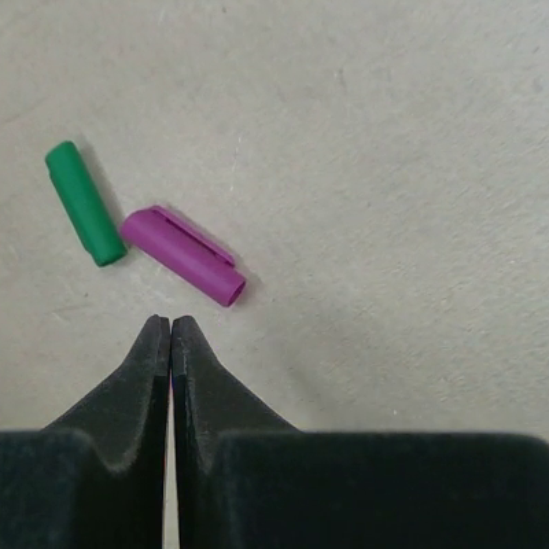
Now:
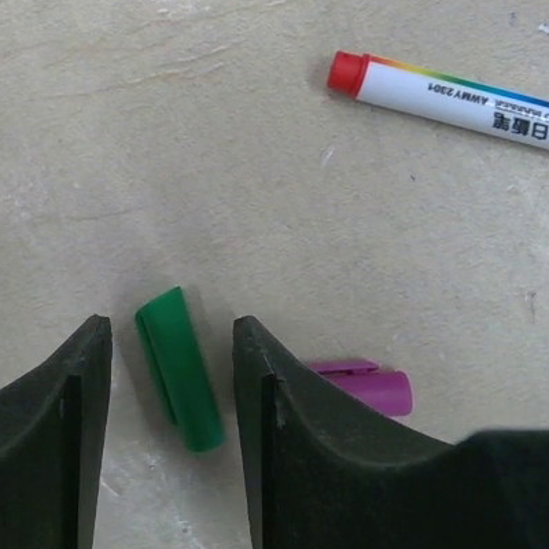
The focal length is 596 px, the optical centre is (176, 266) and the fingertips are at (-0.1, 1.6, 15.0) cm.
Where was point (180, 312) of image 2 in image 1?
[72, 159]
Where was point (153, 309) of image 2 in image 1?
[53, 163]
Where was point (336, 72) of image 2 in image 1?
out of view
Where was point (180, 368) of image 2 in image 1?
[83, 206]
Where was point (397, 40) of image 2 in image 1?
out of view
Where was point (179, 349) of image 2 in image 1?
[79, 193]
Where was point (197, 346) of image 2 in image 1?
[94, 186]
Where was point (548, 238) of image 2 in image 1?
[340, 21]
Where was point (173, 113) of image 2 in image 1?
[54, 23]
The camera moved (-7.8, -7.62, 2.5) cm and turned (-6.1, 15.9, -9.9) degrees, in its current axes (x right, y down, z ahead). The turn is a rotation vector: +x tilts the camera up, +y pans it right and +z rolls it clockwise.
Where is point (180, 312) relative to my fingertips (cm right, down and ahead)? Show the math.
Match in image 1: (72, 159)
Lens distortion: small
Without the rotation = (72, 159) rotated by (6.1, -15.9, 9.9) degrees = (-88, 45)
Disparity in x = -88 − 180 = -268 px
Pixels from centre = -88 − 176 = -264 px
Depth = (focal length × move right − pixels from centre × move ahead) ÷ disparity = (596 × (-7.8) − (-264) × 2.5) ÷ (-268) = (-4648.8 − (-660)) ÷ (-268) = -3988.8 ÷ (-268) = 14.9 cm
Right of the camera = (x − centre x) × depth ÷ focal length = (180 − 176) × 14.9 ÷ 596 = 0.1 cm
Down from the camera = (y − centre y) × depth ÷ focal length = (312 − 266) × 14.9 ÷ 596 = 1.1 cm
Offset = (right, down, depth) − fingertips = (0.1, 1.1, 14.9) − (-0.1, 1.6, 15.0) = (0.2, -0.5, -0.1) cm
Between the fingers? yes
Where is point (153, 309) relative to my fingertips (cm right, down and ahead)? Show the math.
Match in image 1: (53, 163)
Lens distortion: small
Without the rotation = (53, 163) rotated by (6.1, -15.9, 9.9) degrees = (-112, 44)
Disparity in x = -112 − 153 = -265 px
Pixels from centre = -112 − 176 = -288 px
Depth = (focal length × move right − pixels from centre × move ahead) ÷ disparity = (596 × (-7.8) − (-288) × 2.5) ÷ (-265) = (-4648.8 − (-720)) ÷ (-265) = -3928.8 ÷ (-265) = 14.8 cm
Right of the camera = (x − centre x) × depth ÷ focal length = (153 − 176) × 14.8 ÷ 596 = -0.6 cm
Down from the camera = (y − centre y) × depth ÷ focal length = (309 − 266) × 14.8 ÷ 596 = 1.1 cm
Offset = (right, down, depth) − fingertips = (-0.6, 1.1, 14.8) − (-0.1, 1.6, 15.0) = (-0.5, -0.5, -0.2) cm
Between the fingers? yes
